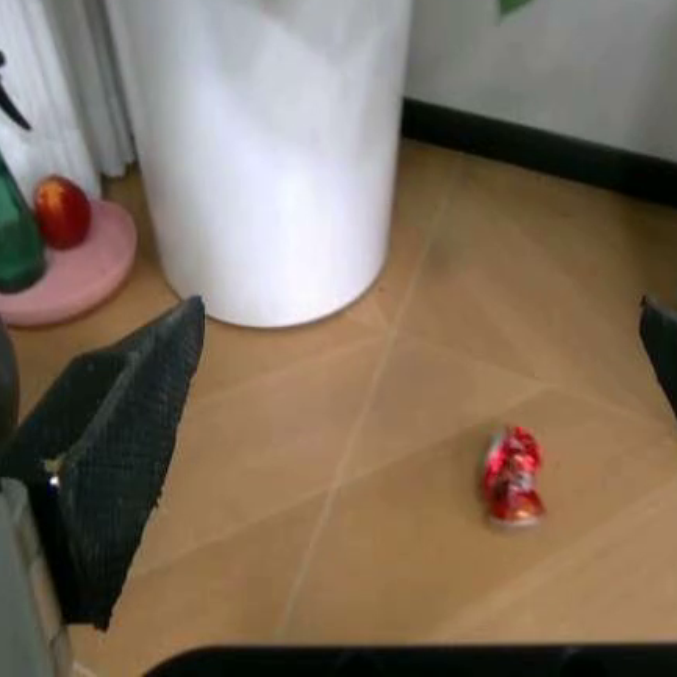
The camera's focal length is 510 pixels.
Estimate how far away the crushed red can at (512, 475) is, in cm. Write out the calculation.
Real size: about 5.0 cm
Edge pixels: (484, 478), (536, 474)
Size in the image = sqrt((536 - 484)^2 + (478 - 474)^2) = 52 px
Depth = focal length * real size / size in the image = 510 * 5.0 / 52 = 49.0 cm
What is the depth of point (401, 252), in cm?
79.2
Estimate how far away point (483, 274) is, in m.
0.77
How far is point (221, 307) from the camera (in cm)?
65.7
